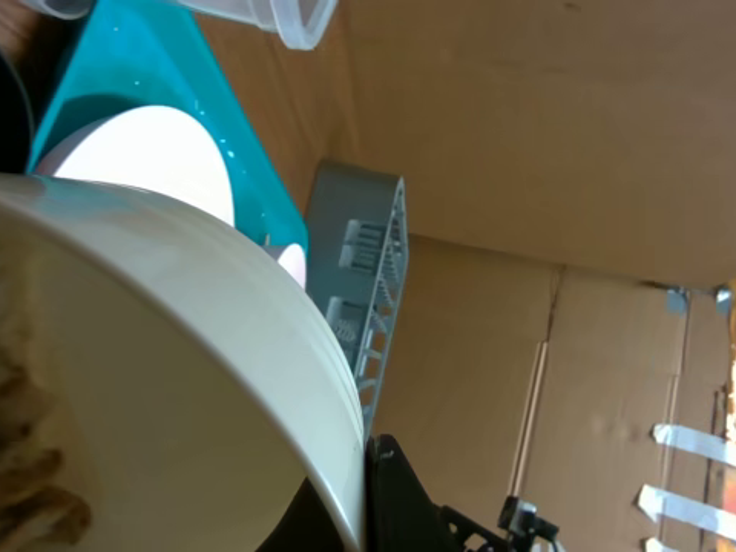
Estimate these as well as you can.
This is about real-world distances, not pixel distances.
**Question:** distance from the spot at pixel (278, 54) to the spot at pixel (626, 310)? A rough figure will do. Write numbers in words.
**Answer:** Ninety-three centimetres

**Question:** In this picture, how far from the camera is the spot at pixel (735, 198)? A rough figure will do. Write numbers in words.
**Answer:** Seventy-three centimetres

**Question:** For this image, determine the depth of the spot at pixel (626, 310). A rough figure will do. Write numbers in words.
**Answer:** One hundred six centimetres

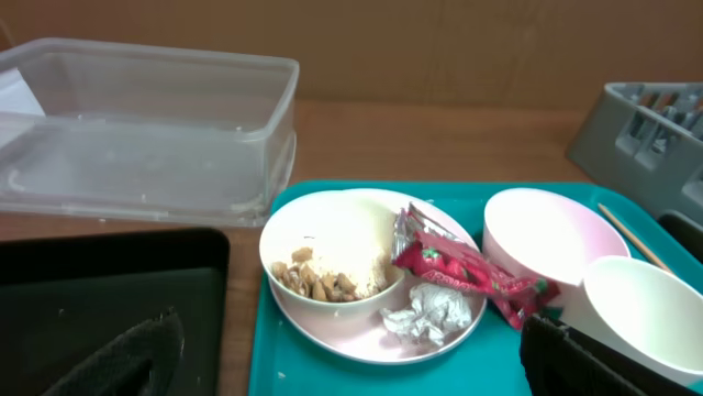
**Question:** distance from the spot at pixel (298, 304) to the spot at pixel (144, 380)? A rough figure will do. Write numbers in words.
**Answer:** Sixteen centimetres

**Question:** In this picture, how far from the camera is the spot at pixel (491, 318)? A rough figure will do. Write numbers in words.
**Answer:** Twenty-nine centimetres

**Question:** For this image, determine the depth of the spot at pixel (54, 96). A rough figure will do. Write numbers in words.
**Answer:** Forty-four centimetres

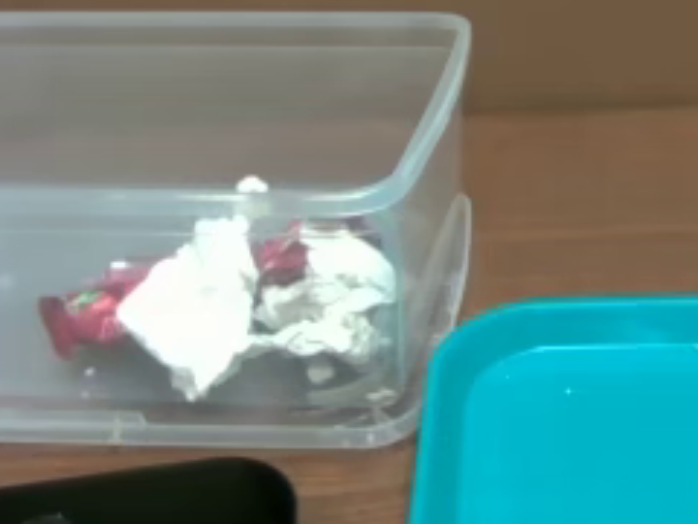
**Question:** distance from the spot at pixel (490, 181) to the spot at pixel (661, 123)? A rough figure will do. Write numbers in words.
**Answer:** Thirteen centimetres

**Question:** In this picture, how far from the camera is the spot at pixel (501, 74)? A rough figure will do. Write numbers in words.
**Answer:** Sixty centimetres

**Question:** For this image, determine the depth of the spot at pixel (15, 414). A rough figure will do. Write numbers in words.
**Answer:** Thirty-nine centimetres

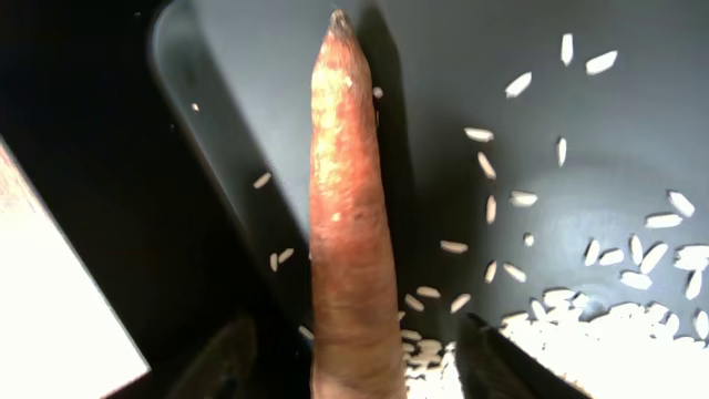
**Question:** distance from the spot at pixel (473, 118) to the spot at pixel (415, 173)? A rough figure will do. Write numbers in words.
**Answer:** Two centimetres

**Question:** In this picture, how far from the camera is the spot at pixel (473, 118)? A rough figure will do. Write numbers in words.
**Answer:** Nine centimetres

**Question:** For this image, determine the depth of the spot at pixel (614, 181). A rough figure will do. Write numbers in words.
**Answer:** Nine centimetres

